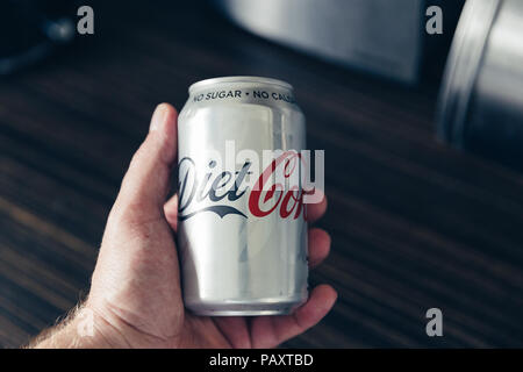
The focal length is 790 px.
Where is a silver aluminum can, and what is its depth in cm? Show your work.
Location: (234, 209)
Endpoints: (234, 77), (243, 314)
Size in pixels = √((243 − 234)² + (314 − 77)²) = 237 px
Real size ≈ 11.9 cm
Depth = focal length × real size ÷ size in pixels = 790 × 11.9 ÷ 237 = 39.7 cm
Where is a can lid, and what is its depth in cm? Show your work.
Location: (238, 80)
Endpoints: (190, 86), (289, 84)
Size in pixels = √((289 − 190)² + (86 − 84)²) = 99 px
Real size ≈ 5.2 cm
Depth = focal length × real size ÷ size in pixels = 790 × 5.2 ÷ 99 = 41.5 cm
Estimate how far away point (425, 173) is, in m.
0.551
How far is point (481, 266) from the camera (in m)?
0.499
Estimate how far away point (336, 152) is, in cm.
56.3
